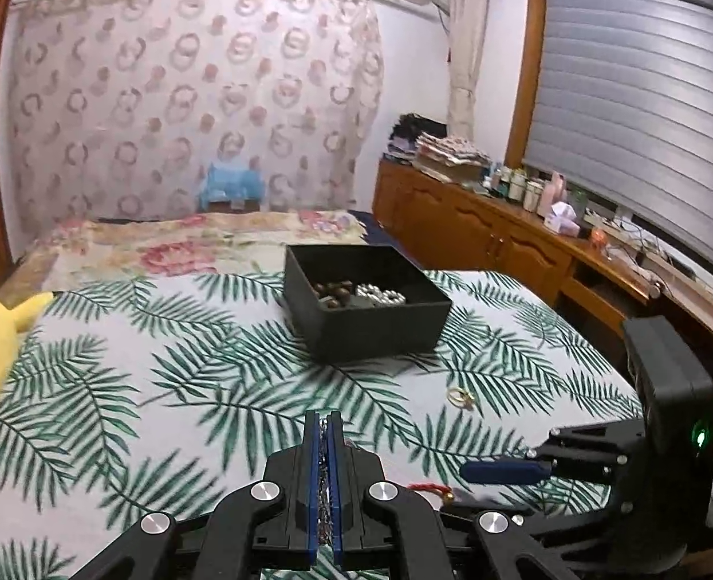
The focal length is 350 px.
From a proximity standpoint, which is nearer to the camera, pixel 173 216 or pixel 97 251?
pixel 97 251

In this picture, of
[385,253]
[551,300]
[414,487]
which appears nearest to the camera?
[414,487]

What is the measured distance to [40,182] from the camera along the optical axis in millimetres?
1358

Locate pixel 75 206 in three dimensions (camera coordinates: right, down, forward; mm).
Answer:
(-1609, -555, 1540)

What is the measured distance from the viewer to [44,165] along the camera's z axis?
4.363 feet

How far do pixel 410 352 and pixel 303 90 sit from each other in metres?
2.036

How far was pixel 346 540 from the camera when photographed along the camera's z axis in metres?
0.062

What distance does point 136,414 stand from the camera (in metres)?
0.204

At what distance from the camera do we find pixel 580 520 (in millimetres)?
118

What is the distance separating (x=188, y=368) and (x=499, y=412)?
10.60 inches

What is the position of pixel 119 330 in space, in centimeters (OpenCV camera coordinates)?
(-22.2, 3.3, 27.6)

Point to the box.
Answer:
(363, 310)

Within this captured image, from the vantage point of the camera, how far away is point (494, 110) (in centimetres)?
188.1

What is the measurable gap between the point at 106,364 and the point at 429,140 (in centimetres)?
196.0

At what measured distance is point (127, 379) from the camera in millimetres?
230

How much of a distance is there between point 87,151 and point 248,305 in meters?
1.944

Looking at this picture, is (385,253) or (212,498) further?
(385,253)

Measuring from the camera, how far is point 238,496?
0.068 meters
